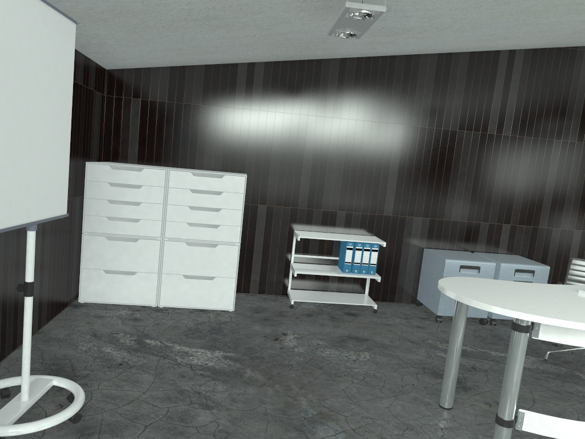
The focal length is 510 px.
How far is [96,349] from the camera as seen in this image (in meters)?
3.28

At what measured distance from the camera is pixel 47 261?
3.54 meters

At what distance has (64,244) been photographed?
12.6 ft

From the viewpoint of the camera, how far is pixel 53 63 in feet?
7.51

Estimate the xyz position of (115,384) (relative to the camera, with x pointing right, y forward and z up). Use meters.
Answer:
(-0.99, 2.83, -0.92)

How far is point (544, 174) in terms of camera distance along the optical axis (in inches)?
199

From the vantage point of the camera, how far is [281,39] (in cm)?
387

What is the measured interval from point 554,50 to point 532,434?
12.4 ft

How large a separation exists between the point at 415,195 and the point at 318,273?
1268mm

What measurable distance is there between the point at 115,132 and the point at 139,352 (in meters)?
2.21

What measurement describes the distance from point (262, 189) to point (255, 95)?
0.88 meters

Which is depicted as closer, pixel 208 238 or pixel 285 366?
pixel 285 366

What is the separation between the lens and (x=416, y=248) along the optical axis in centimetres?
503

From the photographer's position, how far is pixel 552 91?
16.3 feet

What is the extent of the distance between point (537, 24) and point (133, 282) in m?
3.81

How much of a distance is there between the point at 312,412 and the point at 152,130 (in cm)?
301

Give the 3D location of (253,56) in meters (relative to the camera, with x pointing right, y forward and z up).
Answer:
(-0.34, 4.44, 1.42)

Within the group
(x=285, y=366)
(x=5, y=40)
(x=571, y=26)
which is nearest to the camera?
(x=5, y=40)

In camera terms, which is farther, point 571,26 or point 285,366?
point 571,26

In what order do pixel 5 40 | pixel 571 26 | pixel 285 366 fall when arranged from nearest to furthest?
1. pixel 5 40
2. pixel 285 366
3. pixel 571 26

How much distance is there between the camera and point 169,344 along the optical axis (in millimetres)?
3484

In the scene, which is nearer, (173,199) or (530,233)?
(173,199)

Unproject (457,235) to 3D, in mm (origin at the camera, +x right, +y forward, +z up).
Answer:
(1649, 5051, -162)
